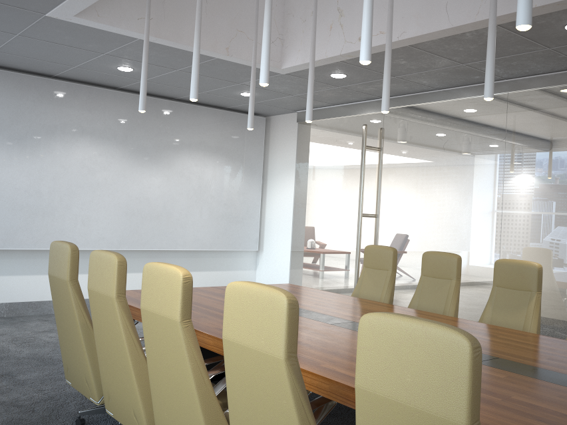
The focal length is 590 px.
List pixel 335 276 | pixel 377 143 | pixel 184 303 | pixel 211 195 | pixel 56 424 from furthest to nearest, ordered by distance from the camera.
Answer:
pixel 211 195
pixel 335 276
pixel 377 143
pixel 56 424
pixel 184 303

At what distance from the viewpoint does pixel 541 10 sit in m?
4.86

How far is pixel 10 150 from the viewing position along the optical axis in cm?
816

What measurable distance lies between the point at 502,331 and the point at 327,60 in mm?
3692

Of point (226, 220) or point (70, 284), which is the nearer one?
point (70, 284)

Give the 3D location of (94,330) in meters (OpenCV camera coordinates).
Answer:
(-1.24, 0.77, 3.88)

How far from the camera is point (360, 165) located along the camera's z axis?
9.18 meters

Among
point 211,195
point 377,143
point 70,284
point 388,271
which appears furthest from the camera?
point 211,195

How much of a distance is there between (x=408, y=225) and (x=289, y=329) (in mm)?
6376

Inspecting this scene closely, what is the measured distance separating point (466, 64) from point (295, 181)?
4268 mm

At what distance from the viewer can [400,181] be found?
856 centimetres

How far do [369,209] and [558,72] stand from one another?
3.30 meters

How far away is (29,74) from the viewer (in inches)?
334

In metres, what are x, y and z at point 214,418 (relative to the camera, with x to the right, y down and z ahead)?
(-0.34, 1.03, 2.96)

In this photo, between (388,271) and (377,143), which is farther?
(377,143)

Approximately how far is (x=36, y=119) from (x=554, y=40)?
6.69 meters

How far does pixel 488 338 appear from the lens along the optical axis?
4.24 metres

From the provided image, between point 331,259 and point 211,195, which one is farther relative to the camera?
point 211,195

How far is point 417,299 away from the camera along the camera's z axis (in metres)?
5.96

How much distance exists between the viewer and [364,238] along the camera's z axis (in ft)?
29.7

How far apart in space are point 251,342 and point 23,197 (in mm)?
6885

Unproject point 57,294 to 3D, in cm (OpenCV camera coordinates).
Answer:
(-167, 61, 436)

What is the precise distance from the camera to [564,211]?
22.0ft
